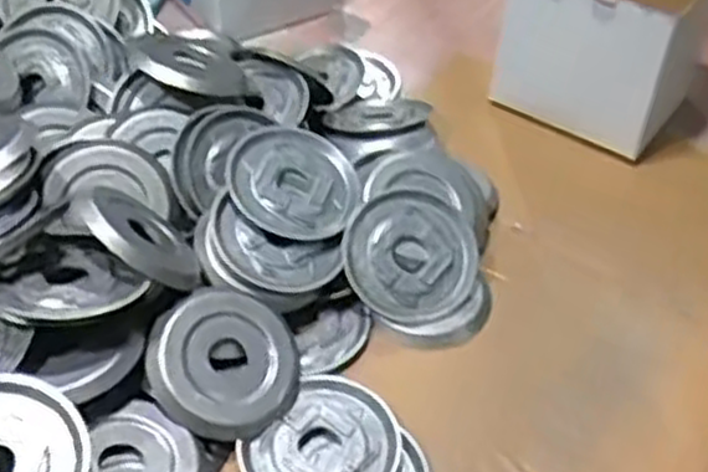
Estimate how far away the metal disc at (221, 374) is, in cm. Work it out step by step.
Edges: (144, 365), (300, 365)
True size ≈ 8.6 cm
Size in pixels = 300 - 144 = 156 px
Focal length ≈ 930 px
Depth = focal length * true size / size in pixels = 930 * 8.6 / 156 = 51.3 cm
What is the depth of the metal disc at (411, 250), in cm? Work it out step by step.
Edges: (342, 256), (480, 256)
True size ≈ 8.7 cm
Size in pixels = 480 - 342 = 138 px
Depth = focal length * true size / size in pixels = 930 * 8.7 / 138 = 58.6 cm
